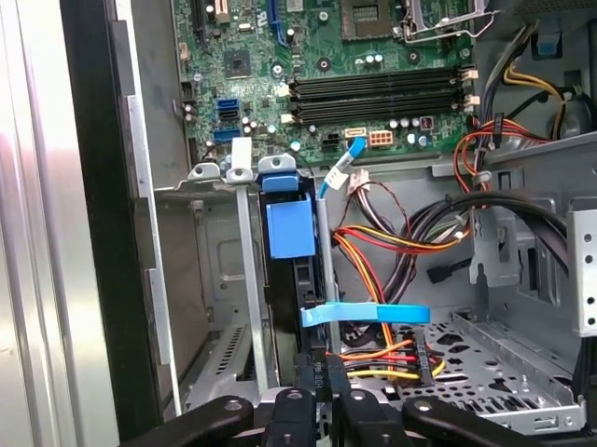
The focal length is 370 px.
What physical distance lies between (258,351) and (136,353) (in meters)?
0.056

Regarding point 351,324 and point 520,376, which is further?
point 351,324

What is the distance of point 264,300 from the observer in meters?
0.181

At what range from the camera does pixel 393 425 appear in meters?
0.092

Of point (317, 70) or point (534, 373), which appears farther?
point (317, 70)

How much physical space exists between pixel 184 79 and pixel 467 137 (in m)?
0.234

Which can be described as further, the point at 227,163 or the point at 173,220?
the point at 227,163

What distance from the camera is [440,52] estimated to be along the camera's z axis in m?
0.305

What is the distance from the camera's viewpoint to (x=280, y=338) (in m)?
0.181

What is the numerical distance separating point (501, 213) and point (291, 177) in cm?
18.8

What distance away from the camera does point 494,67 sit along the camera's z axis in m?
0.304

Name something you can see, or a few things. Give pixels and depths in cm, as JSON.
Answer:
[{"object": "disk", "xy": [287, 233], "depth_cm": 17.4}]

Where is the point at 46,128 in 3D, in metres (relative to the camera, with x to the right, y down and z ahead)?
(-0.225, -0.089, 0.325)

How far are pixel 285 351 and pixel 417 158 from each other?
216 mm

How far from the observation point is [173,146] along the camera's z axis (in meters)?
0.276

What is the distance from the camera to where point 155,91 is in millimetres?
246

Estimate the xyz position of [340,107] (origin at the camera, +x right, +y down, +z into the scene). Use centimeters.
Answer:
(3.4, -9.9, 30.2)

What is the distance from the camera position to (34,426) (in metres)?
0.342
